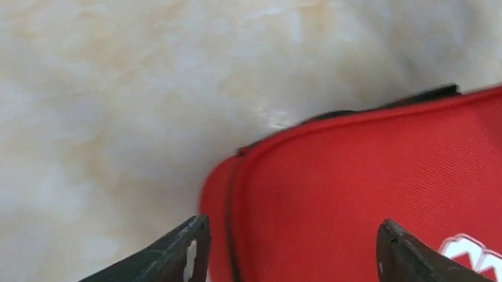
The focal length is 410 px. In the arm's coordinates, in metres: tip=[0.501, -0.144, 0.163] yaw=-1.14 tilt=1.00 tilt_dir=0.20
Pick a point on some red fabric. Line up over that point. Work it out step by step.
Red fabric: at (465, 164)
Going straight down, the gripper lands at: (252, 225)
Offset right in the image ≈ 0.124 m
Offset up in the image ≈ 0.034 m
Image right, in the arm's axes = (cos(yaw), sin(yaw)) = (cos(-1.14), sin(-1.14)) = (0.418, -0.909)
Image up, in the arm's axes = (-sin(yaw), cos(yaw)) = (0.909, 0.418)
Move = offset right × image right + offset up × image up = 0.124 × (0.418, -0.909) + 0.034 × (0.909, 0.418) = (0.083, -0.099) m
New position = tip + move = (0.501, -0.144) + (0.083, -0.099) = (0.584, -0.243) m
Length of the move = √(0.083² + (-0.099)²) = 0.129 m
Lined up already (within 0.02 m)? 0.129 ≥ 0.02, so no
